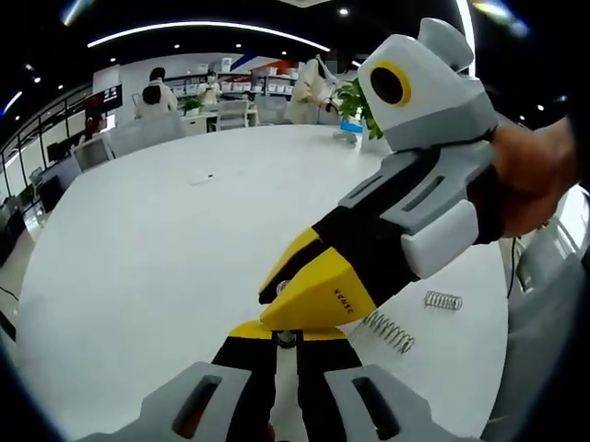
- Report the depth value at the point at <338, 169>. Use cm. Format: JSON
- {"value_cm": 46.1}
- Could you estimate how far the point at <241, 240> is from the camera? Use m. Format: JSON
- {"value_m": 0.225}
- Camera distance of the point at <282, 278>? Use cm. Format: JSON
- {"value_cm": 10.0}
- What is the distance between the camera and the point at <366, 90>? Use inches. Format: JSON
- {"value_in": 3.8}
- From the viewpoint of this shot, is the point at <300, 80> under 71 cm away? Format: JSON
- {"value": false}
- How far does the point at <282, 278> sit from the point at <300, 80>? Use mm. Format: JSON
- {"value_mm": 1524}
